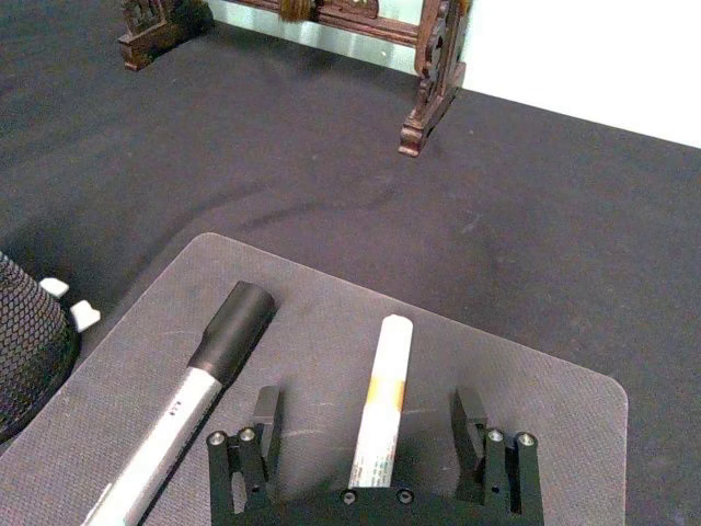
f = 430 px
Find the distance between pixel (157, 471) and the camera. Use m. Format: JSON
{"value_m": 0.156}
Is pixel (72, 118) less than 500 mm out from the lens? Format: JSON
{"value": true}
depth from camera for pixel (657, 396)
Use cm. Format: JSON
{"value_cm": 18.7}
